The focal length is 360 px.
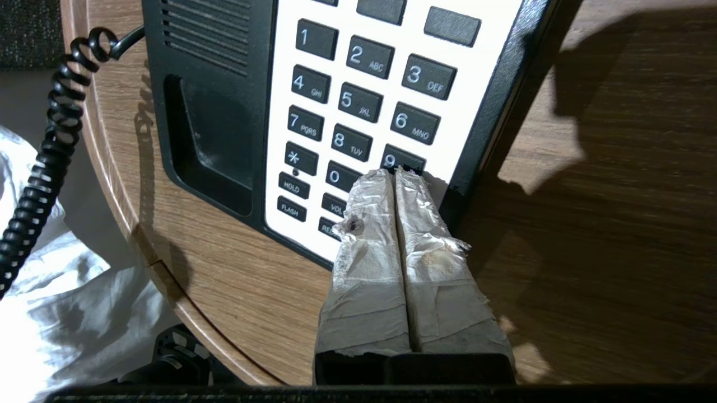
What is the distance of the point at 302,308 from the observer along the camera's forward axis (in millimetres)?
214

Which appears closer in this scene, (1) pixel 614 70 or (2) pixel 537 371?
(1) pixel 614 70

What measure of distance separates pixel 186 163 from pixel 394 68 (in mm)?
118

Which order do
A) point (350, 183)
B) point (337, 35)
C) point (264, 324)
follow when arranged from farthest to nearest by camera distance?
point (264, 324) → point (350, 183) → point (337, 35)

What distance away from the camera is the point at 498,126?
0.107 metres

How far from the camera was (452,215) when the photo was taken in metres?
0.122

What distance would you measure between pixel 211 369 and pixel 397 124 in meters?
0.532

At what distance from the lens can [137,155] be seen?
236 mm

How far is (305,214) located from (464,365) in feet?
0.328

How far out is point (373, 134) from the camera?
4.79 inches

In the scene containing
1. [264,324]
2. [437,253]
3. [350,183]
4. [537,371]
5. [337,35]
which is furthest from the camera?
[264,324]

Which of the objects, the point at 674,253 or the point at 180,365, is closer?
the point at 674,253

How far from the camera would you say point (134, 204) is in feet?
0.835

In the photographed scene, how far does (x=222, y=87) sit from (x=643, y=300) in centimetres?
17.8

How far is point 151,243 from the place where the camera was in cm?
26.1

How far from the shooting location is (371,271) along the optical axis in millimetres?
85

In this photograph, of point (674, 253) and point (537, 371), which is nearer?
point (674, 253)

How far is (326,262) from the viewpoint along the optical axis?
15.8 centimetres

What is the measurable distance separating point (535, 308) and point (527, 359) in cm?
2.6

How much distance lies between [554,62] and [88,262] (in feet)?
1.932

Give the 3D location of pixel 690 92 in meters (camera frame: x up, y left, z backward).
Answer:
(0.033, -0.099, -0.106)

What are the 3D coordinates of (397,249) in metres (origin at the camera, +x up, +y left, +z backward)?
(-0.011, -0.009, -0.091)

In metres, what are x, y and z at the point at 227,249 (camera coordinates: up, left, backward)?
(-0.029, 0.083, -0.227)
